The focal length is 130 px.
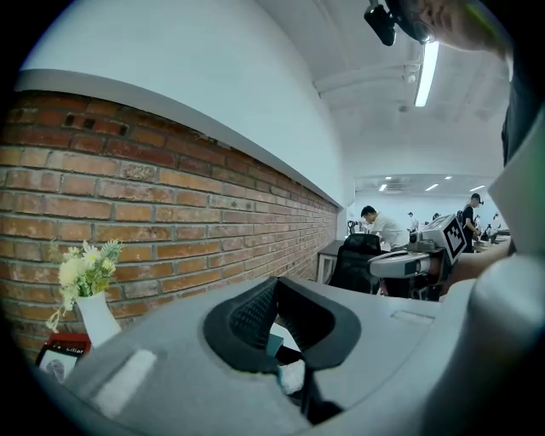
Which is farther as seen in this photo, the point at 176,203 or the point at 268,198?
the point at 268,198

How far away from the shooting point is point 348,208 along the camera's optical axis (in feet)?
8.38

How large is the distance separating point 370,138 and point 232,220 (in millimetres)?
3175

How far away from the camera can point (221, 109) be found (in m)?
0.32

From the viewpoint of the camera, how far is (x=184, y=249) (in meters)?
0.38

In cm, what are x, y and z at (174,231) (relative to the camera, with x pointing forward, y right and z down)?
(35.2, -31.8, 4.9)

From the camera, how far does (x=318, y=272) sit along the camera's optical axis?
1.50 metres

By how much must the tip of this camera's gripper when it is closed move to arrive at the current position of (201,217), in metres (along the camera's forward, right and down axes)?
(0.316, -0.269, -0.048)

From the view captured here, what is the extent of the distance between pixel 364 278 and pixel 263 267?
2.808 ft

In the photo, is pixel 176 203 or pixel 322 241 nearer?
pixel 176 203

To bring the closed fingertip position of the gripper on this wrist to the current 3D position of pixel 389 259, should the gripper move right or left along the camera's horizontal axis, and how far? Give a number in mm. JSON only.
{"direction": "right", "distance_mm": 174}

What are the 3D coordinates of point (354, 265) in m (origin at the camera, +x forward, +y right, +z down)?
(0.989, 0.714, 0.438)

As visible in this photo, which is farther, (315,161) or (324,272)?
(324,272)

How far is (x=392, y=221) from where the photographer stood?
4.572ft

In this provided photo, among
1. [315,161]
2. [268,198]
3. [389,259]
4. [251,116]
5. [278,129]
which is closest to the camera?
[389,259]

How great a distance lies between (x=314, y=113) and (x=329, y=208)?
1.38 meters

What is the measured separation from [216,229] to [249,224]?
179 mm

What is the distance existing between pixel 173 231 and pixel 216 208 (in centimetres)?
18.0

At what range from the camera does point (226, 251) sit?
515 millimetres

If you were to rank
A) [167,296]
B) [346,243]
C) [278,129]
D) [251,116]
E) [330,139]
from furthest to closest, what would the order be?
[330,139] > [346,243] > [278,129] > [251,116] > [167,296]

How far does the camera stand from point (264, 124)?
47.9cm

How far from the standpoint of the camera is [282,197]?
2.776ft

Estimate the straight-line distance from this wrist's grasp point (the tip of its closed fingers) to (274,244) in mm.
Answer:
690

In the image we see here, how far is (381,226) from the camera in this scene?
1.49 metres

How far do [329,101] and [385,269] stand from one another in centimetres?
255.4

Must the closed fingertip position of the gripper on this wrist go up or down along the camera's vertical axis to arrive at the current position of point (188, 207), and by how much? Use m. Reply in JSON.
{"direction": "up", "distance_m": 0.083}

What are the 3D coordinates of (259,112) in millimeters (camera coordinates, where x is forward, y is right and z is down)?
(449, -61, -431)
